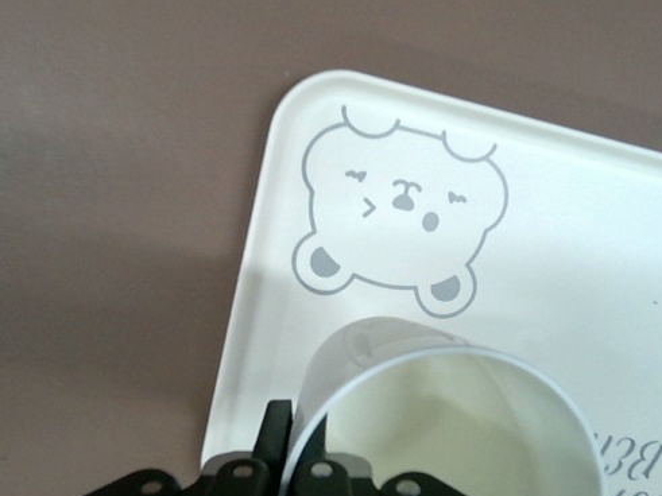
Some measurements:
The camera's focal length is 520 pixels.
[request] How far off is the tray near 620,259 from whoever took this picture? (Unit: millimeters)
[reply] 271 millimeters
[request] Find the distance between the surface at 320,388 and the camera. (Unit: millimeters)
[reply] 154 millimeters
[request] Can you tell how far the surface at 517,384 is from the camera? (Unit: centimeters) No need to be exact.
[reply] 16 centimeters
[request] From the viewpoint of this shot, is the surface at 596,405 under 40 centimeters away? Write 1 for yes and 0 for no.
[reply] 1
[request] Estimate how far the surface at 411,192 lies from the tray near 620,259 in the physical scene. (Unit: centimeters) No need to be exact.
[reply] 12 centimeters
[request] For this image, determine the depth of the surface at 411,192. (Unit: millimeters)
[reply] 254 millimeters
